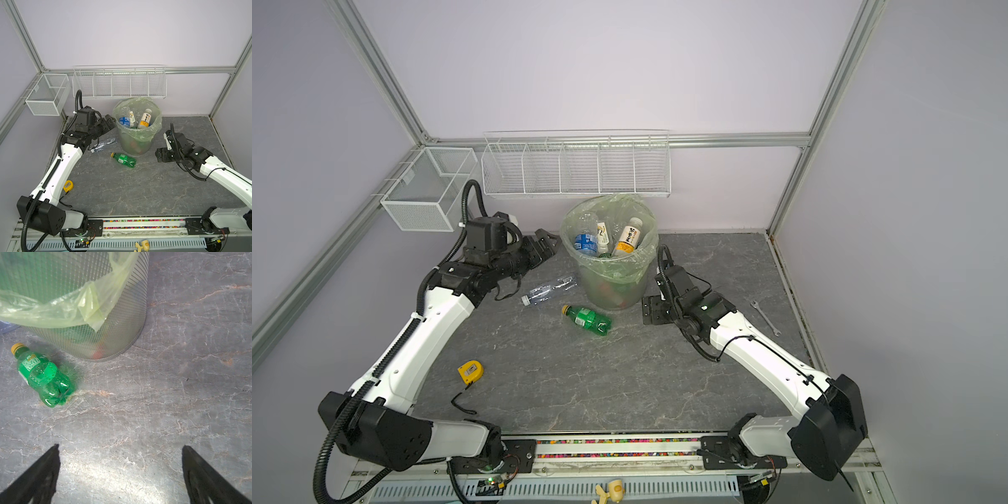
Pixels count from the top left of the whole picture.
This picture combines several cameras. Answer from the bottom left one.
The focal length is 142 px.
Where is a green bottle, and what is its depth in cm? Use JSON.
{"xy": [42, 376], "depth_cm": 26.1}
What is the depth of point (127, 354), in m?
0.300
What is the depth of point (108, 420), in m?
0.278
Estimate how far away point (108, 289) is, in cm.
12.2
